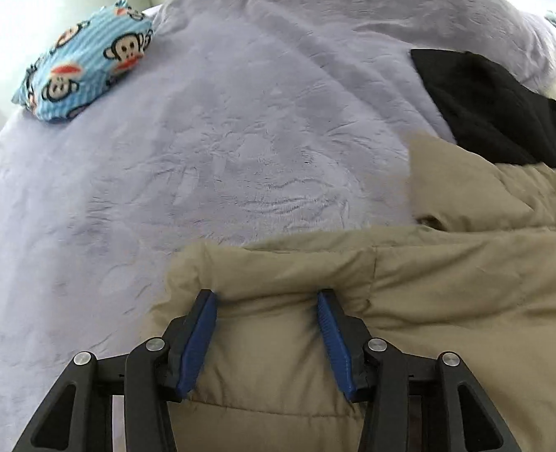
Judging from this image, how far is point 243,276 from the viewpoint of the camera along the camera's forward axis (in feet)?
0.402

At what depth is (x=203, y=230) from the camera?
185 mm

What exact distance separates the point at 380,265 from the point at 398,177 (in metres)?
0.119

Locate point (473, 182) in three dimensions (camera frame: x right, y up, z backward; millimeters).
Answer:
(137, 31, -140)

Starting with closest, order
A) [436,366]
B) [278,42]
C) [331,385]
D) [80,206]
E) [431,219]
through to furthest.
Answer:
[436,366], [331,385], [431,219], [80,206], [278,42]

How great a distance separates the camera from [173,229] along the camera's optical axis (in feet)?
0.604

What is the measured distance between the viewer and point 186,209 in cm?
19.3

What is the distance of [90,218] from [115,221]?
0.101ft

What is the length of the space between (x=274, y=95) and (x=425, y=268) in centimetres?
24.7

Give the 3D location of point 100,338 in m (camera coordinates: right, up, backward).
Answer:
(-0.123, -0.078, -0.135)

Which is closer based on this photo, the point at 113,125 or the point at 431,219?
the point at 431,219

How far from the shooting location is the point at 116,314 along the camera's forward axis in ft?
0.481

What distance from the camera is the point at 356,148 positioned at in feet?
0.750

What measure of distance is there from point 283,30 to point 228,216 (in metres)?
0.400

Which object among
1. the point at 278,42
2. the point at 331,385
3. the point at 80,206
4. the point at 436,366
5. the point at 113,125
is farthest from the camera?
the point at 278,42

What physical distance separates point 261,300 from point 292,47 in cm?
39.4

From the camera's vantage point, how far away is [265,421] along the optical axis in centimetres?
9.8

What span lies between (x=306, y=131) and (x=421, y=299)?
0.186 metres

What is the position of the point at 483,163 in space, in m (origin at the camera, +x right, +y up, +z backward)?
(0.155, 0.048, -0.143)

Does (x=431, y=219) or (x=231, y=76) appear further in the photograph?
(x=231, y=76)

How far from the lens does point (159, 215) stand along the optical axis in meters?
0.190

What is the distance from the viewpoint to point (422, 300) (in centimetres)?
11.8
